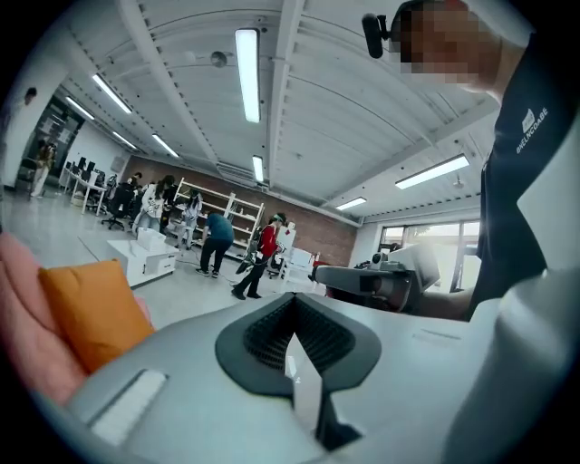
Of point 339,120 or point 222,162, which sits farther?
point 222,162

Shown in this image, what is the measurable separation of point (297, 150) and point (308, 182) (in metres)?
1.326

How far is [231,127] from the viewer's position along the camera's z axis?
220.3 cm

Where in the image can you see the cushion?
(91, 307)

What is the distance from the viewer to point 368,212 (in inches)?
171.93

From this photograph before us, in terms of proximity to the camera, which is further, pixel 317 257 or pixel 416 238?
pixel 317 257

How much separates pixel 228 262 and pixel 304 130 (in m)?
3.570

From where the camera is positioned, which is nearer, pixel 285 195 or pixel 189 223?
pixel 189 223

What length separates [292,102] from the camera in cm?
143.8

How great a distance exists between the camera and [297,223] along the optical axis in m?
4.764

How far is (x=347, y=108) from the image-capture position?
4.197 feet

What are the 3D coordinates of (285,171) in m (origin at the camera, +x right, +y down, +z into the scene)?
(-0.140, -1.445, 3.511)

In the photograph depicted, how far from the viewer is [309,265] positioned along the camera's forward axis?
7.481ft

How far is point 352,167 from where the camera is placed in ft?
7.951

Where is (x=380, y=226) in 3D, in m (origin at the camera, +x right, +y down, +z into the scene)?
(2.956, 0.014, 4.085)

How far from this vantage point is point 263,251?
2.039 m

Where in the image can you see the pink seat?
(23, 336)

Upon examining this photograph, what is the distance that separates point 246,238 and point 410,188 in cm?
456.5

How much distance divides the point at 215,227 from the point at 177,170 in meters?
4.217
